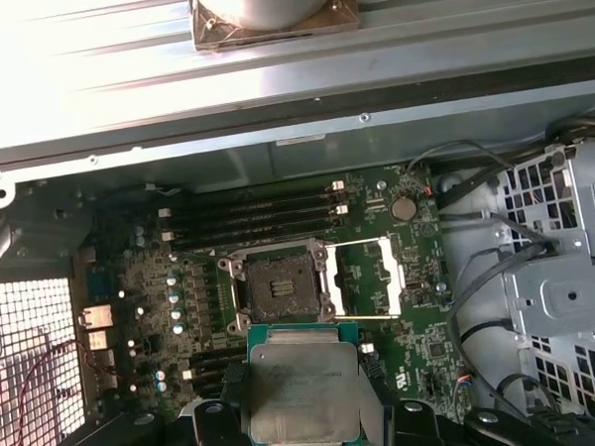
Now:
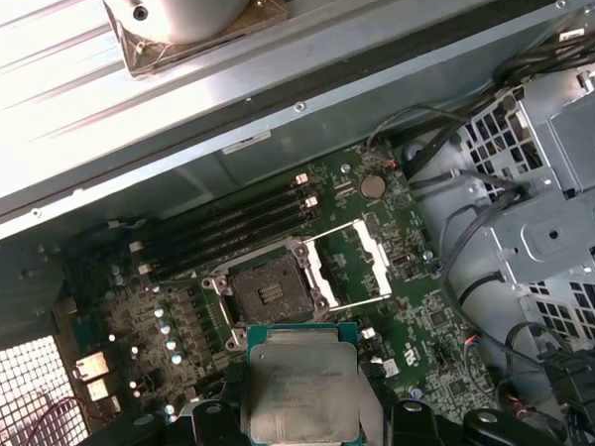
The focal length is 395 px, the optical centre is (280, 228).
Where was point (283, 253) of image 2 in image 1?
[302, 252]
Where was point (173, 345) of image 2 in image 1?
[177, 315]
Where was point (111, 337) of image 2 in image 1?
[121, 293]
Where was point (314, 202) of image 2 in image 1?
[345, 211]
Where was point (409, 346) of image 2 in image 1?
[402, 370]
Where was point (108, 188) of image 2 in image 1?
[165, 152]
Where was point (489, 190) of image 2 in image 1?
[515, 239]
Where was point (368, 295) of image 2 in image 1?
[374, 312]
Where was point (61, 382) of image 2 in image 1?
[67, 324]
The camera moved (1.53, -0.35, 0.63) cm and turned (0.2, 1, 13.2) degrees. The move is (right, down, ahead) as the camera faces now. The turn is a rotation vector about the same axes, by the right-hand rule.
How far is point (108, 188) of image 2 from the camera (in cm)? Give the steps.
In image 1: (165, 152)
Lens distortion: small
Corrected for the turn = (165, 152) rotated by (-0.2, -1, -13.2) degrees = (143, 182)
Parallax in x = 143 − 108 = 35 px
Pixels from centre = 143 − 280 = -137 px
Depth = (focal length × move right − pixels from centre × move ahead) / parallax = (395 × 1.53 − (-137) × 0.63) / 35 = (604.35 − (-86.31)) / 35 = 690.66 / 35 = 19.7 cm
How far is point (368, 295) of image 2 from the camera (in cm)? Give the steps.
In image 1: (374, 312)
Lens distortion: small
Corrected for the turn = (374, 312) rotated by (-0.2, -1, -13.2) degrees = (384, 290)
Parallax in x = 384 − 368 = 16 px
Pixels from centre = 384 − 280 = 104 px
Depth = (focal length × move right − pixels from centre × move ahead) / parallax = (395 × 1.53 − 104 × 0.63) / 16 = (604.35 − 65.52) / 16 = 538.83 / 16 = 33.7 cm
